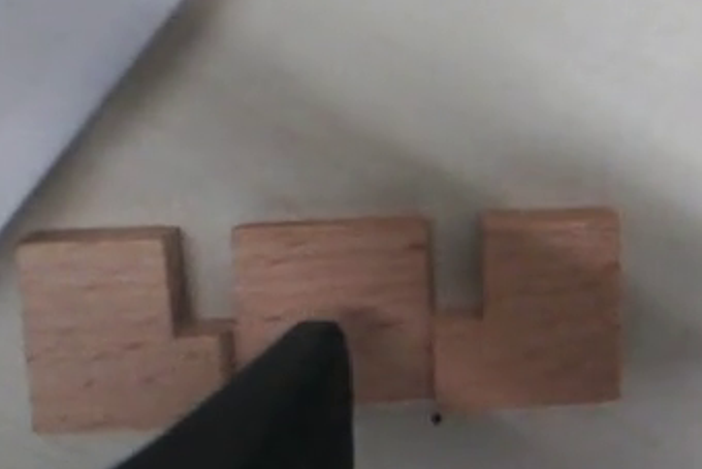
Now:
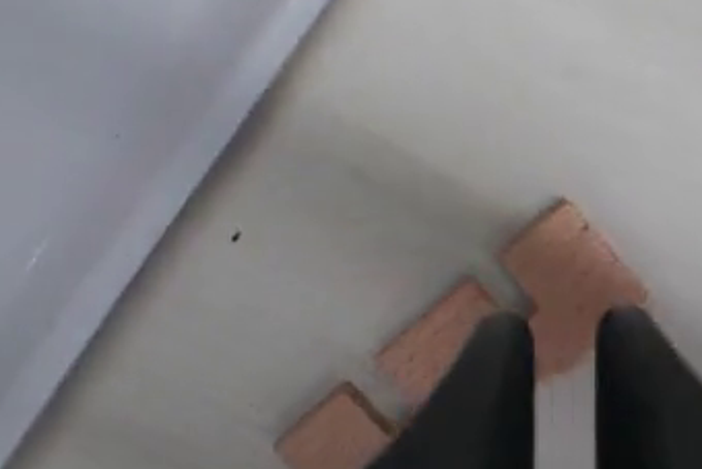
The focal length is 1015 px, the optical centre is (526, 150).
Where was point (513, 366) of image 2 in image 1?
on the gripper
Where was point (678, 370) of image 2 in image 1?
on the gripper
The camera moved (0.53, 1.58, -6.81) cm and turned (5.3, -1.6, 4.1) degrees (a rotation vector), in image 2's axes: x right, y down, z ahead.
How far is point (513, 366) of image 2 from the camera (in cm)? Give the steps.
Same point in image 1: it moves with the camera, so can't triangulate
Estimated depth ~ 10.1 cm
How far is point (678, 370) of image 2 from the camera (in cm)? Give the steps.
Same point in image 1: it moves with the camera, so can't triangulate
Estimated depth ~ 10.0 cm
